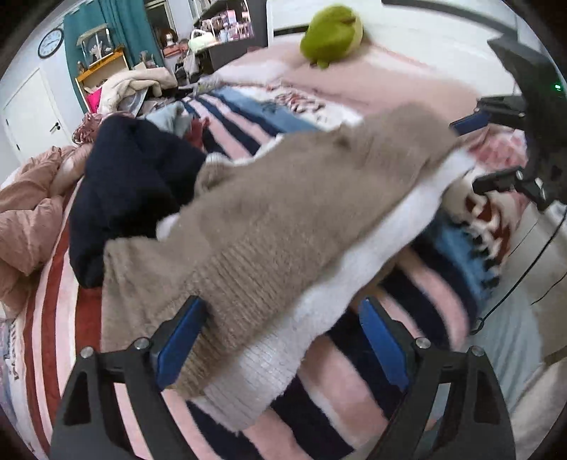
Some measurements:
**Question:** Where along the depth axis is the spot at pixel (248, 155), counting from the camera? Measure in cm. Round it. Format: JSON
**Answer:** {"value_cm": 37}

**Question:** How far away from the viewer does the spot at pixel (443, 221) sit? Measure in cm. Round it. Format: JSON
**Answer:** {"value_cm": 22}

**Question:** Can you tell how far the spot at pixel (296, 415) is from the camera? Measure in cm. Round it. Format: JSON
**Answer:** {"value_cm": 12}

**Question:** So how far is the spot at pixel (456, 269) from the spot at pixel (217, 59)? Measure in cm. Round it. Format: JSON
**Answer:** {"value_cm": 155}

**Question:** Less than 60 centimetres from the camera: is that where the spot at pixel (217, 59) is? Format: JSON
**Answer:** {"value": false}

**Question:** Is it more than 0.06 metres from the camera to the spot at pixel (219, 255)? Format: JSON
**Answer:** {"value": true}

